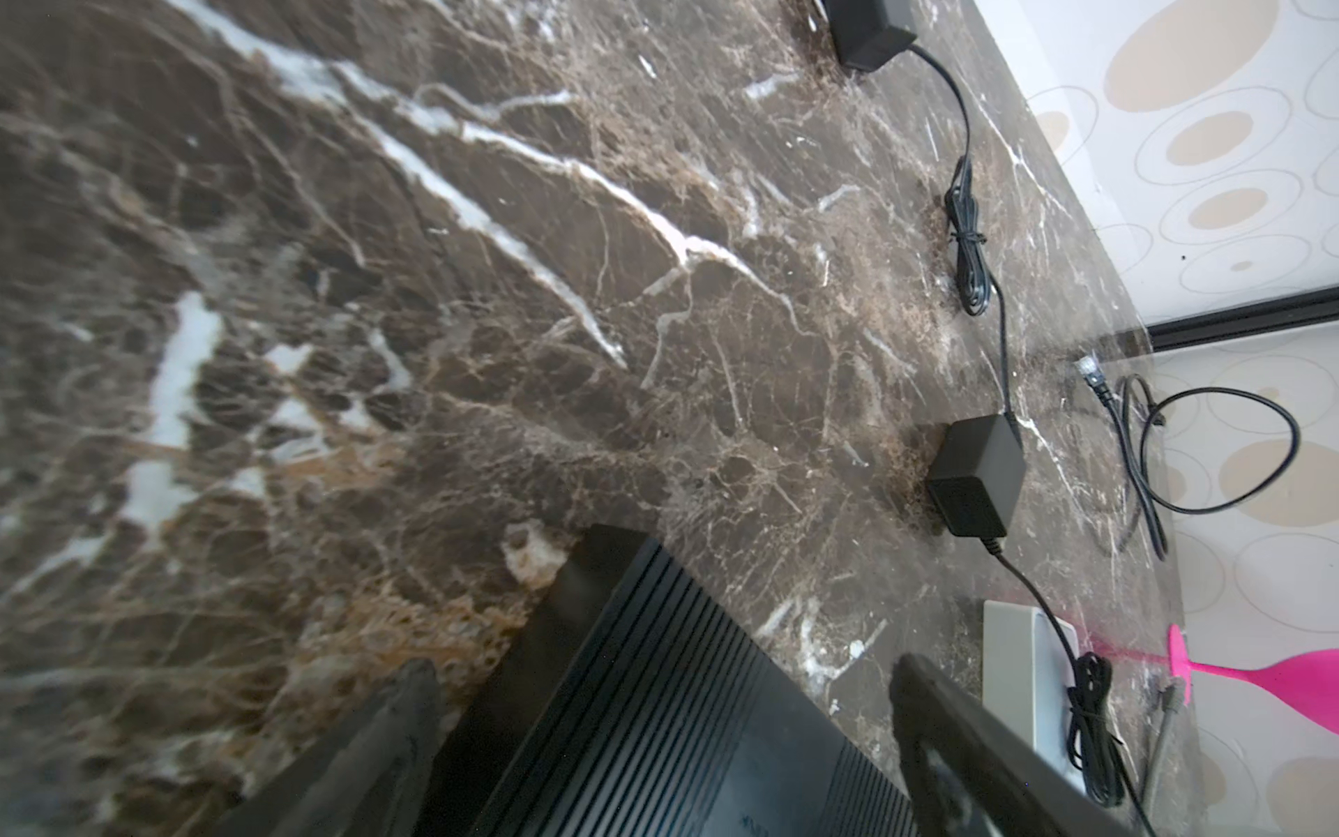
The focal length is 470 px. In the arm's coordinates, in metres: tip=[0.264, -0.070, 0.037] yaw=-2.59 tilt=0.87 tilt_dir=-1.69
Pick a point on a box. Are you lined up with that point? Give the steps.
Box: pixel (653, 724)
Spot straight below the gripper: (643, 681)
Error right in the image ≈ 0.002 m
Error up in the image ≈ -0.007 m
Image right, in the arm's axes = (cos(yaw), sin(yaw)) = (cos(-2.59), sin(-2.59)) = (-0.852, -0.524)
Image up, in the arm's axes = (-sin(yaw), cos(yaw)) = (0.524, -0.852)
Move = error right · image right + error up · image up = 0.002 · (-0.852, -0.524) + (-0.007) · (0.524, -0.852) = (-0.005, 0.005) m
New position = tip + move = (0.264, -0.070) + (-0.005, 0.005) = (0.259, -0.065) m
Length of the move = √((-0.005)² + 0.005²) = 0.007 m
Lined up (within 0.02 m)? 0.007 < 0.02, so yes
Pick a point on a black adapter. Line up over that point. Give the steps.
Black adapter: pixel (975, 475)
Spot straight below the gripper: (643, 681)
Error right in the image ≈ 0.182 m
Error up in the image ≈ 0.046 m
Image right, in the arm's axes = (cos(yaw), sin(yaw)) = (cos(-2.59), sin(-2.59)) = (-0.852, -0.524)
Image up, in the arm's axes = (-sin(yaw), cos(yaw)) = (0.524, -0.852)
Move = error right · image right + error up · image up = 0.182 · (-0.852, -0.524) + 0.046 · (0.524, -0.852) = (-0.131, -0.135) m
New position = tip + move = (0.264, -0.070) + (-0.131, -0.135) = (0.133, -0.205) m
Length of the move = √((-0.131)² + (-0.135)²) = 0.188 m
Lined up already (within 0.02 m)? 0.188 ≥ 0.02, so no
